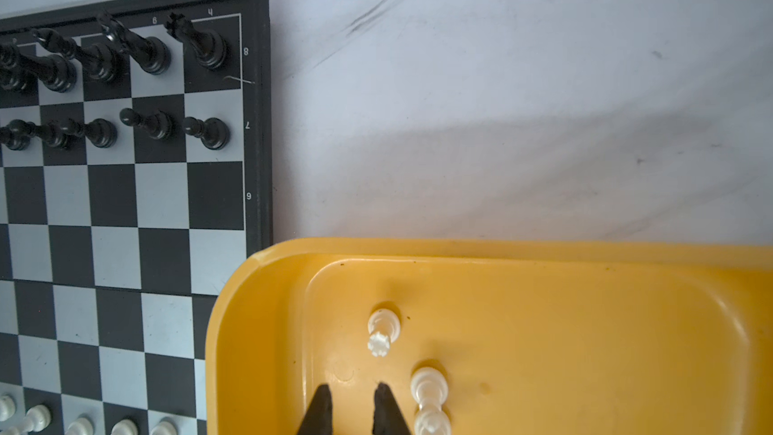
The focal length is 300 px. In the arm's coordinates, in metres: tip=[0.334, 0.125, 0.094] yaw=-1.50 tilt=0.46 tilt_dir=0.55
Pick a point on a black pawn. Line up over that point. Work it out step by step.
Black pawn: at (156, 123)
Spot straight below the gripper: (371, 334)
Error right in the picture: about -0.118 m
Error up in the picture: about 0.101 m
Picture right, in the arm's axes = (cos(yaw), sin(yaw)) = (cos(-1.50), sin(-1.50)) = (0.071, -0.997)
Picture up, in the arm's axes = (-sin(yaw), cos(yaw)) = (0.997, 0.071)
Move = error right * picture right + error up * picture up = -0.118 * (0.071, -0.997) + 0.101 * (0.997, 0.071) = (0.092, 0.125) m
Target = tip + move = (0.334, 0.125) + (0.092, 0.125) = (0.426, 0.250) m
Distance to move = sqrt(0.092^2 + 0.125^2) = 0.155 m
Lined up to begin with (within 0.02 m)? 0.155 >= 0.02, so no
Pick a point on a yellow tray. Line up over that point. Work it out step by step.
Yellow tray: at (614, 354)
Spot straight below the gripper: (371, 334)
Error right in the picture: about 0.117 m
Error up in the picture: about -0.010 m
Picture right, in the arm's axes = (cos(yaw), sin(yaw)) = (cos(-1.50), sin(-1.50)) = (0.071, -0.997)
Picture up, in the arm's axes = (-sin(yaw), cos(yaw)) = (0.997, 0.071)
Move = error right * picture right + error up * picture up = 0.117 * (0.071, -0.997) + (-0.010) * (0.997, 0.071) = (-0.002, -0.117) m
Target = tip + move = (0.334, 0.125) + (-0.002, -0.117) = (0.332, 0.008) m
Distance to move = sqrt((-0.002)^2 + (-0.117)^2) = 0.117 m
Lined up to begin with (within 0.02 m)? 0.117 >= 0.02, so no
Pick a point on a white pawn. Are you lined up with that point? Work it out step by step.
White pawn: at (123, 433)
Spot straight below the gripper: (371, 334)
Error right in the picture: about -0.156 m
Error up in the picture: about -0.074 m
Picture right, in the arm's axes = (cos(yaw), sin(yaw)) = (cos(-1.50), sin(-1.50)) = (0.071, -0.997)
Picture up, in the arm's axes = (-sin(yaw), cos(yaw)) = (0.997, 0.071)
Move = error right * picture right + error up * picture up = -0.156 * (0.071, -0.997) + (-0.074) * (0.997, 0.071) = (-0.085, 0.150) m
Target = tip + move = (0.334, 0.125) + (-0.085, 0.150) = (0.249, 0.275) m
Distance to move = sqrt((-0.085)^2 + 0.150^2) = 0.172 m
Lined up (within 0.02 m)? 0.172 >= 0.02, so no
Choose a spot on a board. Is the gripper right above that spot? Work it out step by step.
Board: at (90, 246)
Spot straight below the gripper: (371, 334)
Error right in the picture: about -0.180 m
Error up in the picture: about 0.035 m
Picture right, in the arm's axes = (cos(yaw), sin(yaw)) = (cos(-1.50), sin(-1.50)) = (0.071, -0.997)
Picture up, in the arm's axes = (-sin(yaw), cos(yaw)) = (0.997, 0.071)
Move = error right * picture right + error up * picture up = -0.180 * (0.071, -0.997) + 0.035 * (0.997, 0.071) = (0.022, 0.182) m
Target = tip + move = (0.334, 0.125) + (0.022, 0.182) = (0.356, 0.307) m
Distance to move = sqrt(0.022^2 + 0.182^2) = 0.183 m
Lined up (within 0.02 m)? 0.183 >= 0.02, so no
